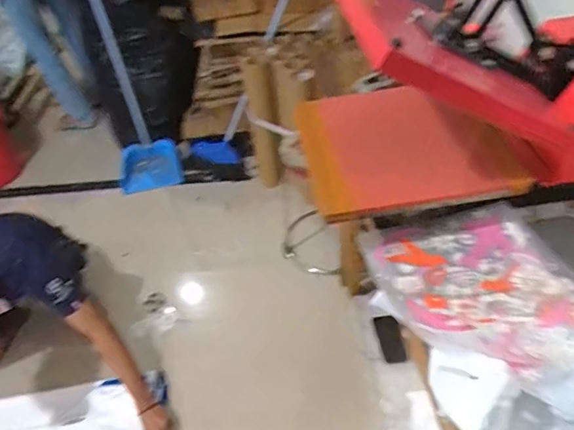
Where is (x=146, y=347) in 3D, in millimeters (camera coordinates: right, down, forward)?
(-522, 491, 1789)

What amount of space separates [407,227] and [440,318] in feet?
0.78

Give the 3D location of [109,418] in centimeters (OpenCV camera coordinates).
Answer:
(-56.7, 65.1, 154.1)

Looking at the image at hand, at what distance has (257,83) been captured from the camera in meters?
2.43

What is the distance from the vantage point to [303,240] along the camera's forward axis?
83.18 inches

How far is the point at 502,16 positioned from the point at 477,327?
1.836ft

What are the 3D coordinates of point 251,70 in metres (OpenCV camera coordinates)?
(-0.179, -0.738, 2.461)

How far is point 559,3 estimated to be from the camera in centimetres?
122.4

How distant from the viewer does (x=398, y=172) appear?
1.07m

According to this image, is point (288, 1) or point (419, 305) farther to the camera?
point (288, 1)

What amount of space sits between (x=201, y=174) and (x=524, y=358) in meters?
2.17

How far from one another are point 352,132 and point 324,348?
87.3cm

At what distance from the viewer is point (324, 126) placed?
3.502ft

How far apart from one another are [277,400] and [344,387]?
8.79 inches

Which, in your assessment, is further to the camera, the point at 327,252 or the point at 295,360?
the point at 327,252

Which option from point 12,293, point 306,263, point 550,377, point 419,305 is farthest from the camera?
point 306,263

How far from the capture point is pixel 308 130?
1.06 meters

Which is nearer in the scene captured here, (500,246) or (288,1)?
(500,246)

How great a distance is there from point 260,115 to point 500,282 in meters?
1.86

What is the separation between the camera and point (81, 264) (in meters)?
1.73

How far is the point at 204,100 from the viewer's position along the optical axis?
2.71 m

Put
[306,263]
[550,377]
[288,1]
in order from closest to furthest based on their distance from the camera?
[550,377]
[306,263]
[288,1]

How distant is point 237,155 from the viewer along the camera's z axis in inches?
107.49
